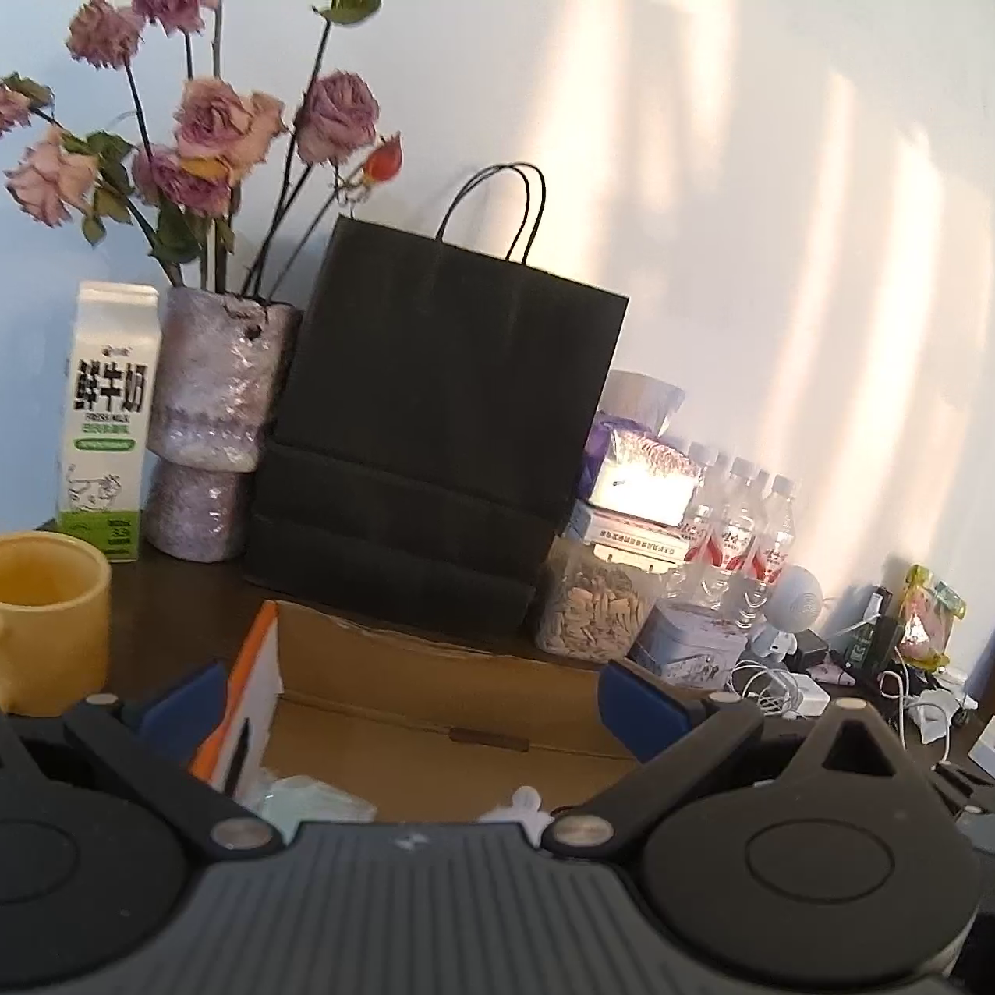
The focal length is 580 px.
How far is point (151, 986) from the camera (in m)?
0.034
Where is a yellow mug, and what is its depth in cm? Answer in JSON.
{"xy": [34, 593], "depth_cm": 31.8}
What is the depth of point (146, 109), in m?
0.464
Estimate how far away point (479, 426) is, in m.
0.475
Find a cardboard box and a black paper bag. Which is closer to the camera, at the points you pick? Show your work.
Cardboard box: pixel (428, 730), depth ≈ 37.7 cm
Black paper bag: pixel (450, 371), depth ≈ 46.5 cm
Depths: 37.7 < 46.5
Closer to the camera: cardboard box
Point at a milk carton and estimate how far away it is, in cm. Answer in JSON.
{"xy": [112, 364], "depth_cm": 40.1}
